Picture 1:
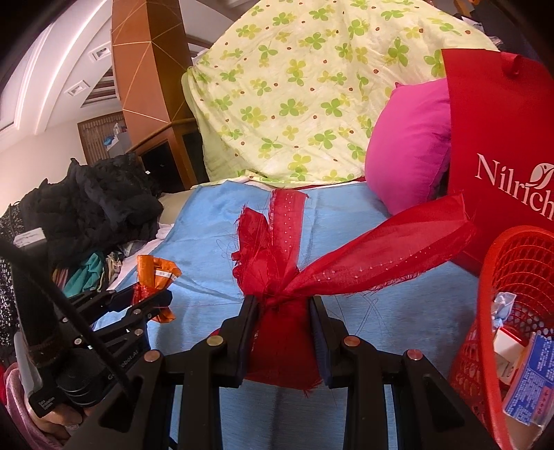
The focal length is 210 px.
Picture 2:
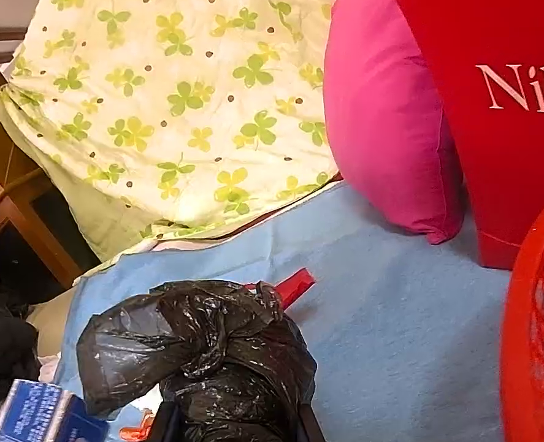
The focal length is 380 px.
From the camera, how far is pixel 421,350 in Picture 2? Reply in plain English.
284 mm.
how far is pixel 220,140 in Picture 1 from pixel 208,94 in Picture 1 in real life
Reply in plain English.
Looks like 282 mm.
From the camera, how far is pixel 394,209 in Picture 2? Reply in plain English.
I'd say 453 mm.
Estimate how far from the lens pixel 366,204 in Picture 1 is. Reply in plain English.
Looks like 529 mm.
